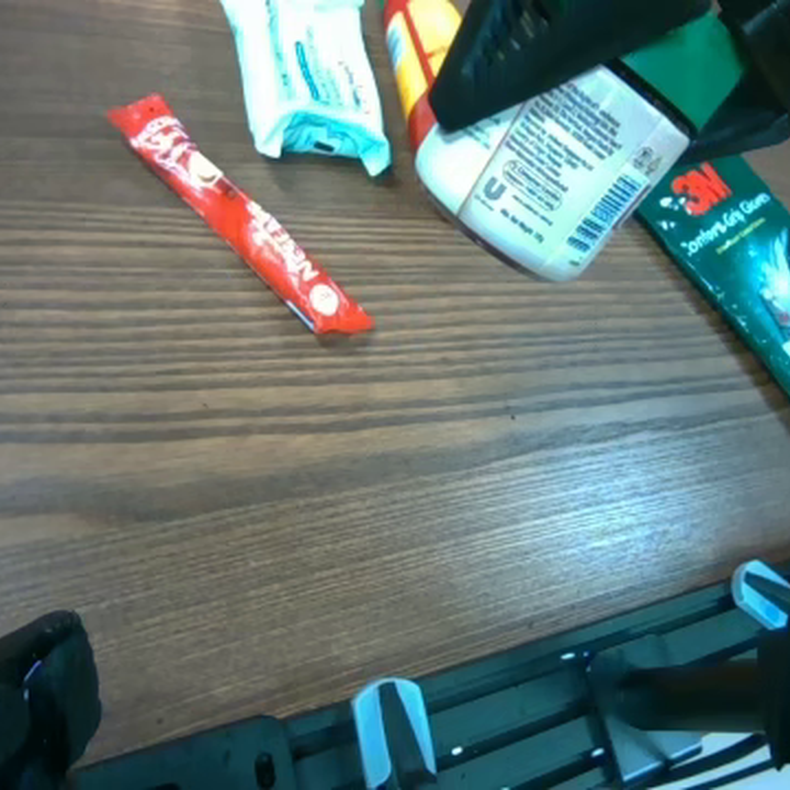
Query: Distance, please: fingertips to the red sachet.
Result: 27.4 cm
Query: How far are the fingers' ends from the packet at pixel 308,73?
Result: 33.4 cm
